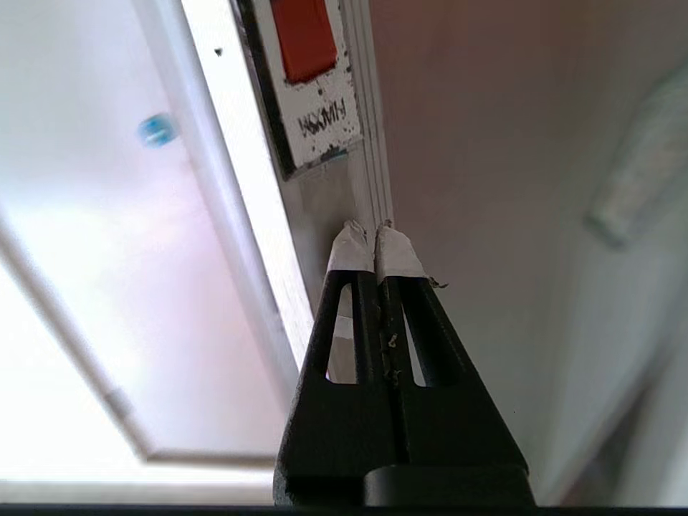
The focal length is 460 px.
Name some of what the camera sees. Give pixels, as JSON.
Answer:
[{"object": "red latch", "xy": [304, 31]}]

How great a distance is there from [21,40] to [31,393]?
3.214ft

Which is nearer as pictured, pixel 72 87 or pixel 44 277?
pixel 72 87

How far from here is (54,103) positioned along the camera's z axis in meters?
0.798

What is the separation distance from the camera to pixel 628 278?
25.61 inches

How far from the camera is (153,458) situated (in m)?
1.435

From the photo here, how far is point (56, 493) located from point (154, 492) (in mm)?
377

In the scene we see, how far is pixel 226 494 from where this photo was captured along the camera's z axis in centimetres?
144.7

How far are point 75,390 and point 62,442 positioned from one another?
1.021ft

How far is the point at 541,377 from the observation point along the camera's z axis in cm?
76.6

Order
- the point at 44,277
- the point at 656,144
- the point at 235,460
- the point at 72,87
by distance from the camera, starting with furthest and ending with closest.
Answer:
the point at 235,460, the point at 44,277, the point at 72,87, the point at 656,144

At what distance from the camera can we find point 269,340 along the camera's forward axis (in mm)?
1080

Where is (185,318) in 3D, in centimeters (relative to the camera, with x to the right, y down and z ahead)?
(-37.0, 14.1, 106.9)

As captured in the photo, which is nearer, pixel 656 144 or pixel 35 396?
pixel 656 144

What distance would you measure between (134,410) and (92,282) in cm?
47.3

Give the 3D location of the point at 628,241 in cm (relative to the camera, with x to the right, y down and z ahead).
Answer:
(37.9, -2.1, 62.1)

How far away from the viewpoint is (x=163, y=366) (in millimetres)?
1179

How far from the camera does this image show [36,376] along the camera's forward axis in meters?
1.226
